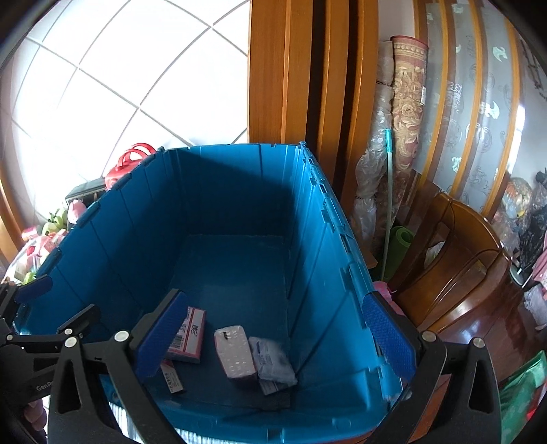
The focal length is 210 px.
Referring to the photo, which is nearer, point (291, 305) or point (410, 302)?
point (291, 305)

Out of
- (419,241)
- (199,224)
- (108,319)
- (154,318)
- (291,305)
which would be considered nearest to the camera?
(154,318)

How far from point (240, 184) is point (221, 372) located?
0.478 meters

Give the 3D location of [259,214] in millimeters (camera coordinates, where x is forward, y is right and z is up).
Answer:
(633, -42, 50)

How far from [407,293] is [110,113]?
1.485 metres

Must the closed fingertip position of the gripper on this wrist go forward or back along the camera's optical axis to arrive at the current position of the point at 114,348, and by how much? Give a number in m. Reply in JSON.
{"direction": "back", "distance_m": 0.076}

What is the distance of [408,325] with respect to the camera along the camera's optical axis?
7.2 centimetres

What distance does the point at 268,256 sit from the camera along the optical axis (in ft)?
1.992

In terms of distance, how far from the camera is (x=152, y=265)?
436 millimetres

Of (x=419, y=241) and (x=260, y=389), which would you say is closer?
(x=260, y=389)

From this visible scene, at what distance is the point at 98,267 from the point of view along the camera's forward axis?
26.0cm

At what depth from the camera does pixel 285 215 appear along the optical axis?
624 mm

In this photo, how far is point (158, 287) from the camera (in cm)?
45.4

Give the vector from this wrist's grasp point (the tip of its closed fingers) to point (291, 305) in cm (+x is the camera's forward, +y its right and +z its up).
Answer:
(31.0, 3.9, -12.6)

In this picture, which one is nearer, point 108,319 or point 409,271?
point 108,319

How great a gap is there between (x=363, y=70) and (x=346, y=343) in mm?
866

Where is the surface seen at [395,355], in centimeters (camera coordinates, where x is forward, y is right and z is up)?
(6.8, 5.3, -5.4)

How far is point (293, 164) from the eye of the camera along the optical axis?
21.40 inches

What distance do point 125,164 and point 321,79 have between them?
781 millimetres

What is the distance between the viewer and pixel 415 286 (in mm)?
733

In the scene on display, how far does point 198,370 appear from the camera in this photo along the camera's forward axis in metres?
0.343

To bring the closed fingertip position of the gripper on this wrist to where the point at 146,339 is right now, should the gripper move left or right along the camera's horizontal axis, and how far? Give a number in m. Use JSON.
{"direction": "left", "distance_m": 0.052}

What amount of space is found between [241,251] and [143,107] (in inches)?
27.05

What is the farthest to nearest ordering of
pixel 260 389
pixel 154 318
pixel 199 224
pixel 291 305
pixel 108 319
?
pixel 199 224, pixel 291 305, pixel 260 389, pixel 108 319, pixel 154 318

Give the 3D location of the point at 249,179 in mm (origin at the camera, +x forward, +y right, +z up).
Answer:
(570, -67, 145)

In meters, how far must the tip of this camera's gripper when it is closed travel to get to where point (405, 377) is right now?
0.092

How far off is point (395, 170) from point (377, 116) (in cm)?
27.9
